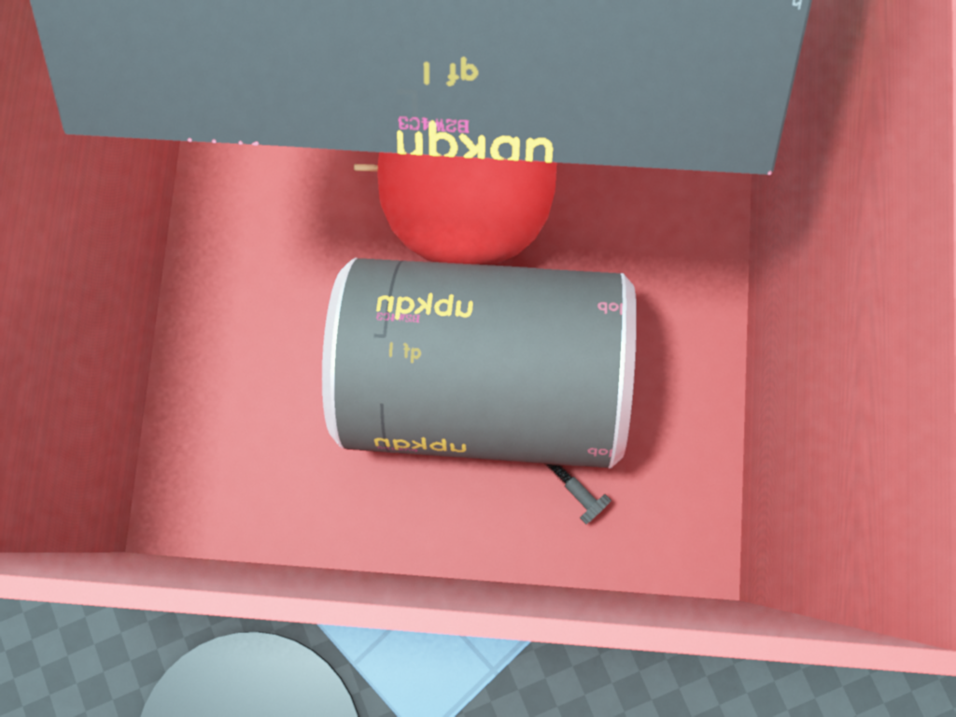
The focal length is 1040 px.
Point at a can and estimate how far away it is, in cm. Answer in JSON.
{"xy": [480, 361], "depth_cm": 36.1}
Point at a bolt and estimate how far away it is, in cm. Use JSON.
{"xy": [580, 493], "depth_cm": 41.4}
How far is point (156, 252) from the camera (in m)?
0.44
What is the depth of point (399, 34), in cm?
25.0
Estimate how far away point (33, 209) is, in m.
0.34
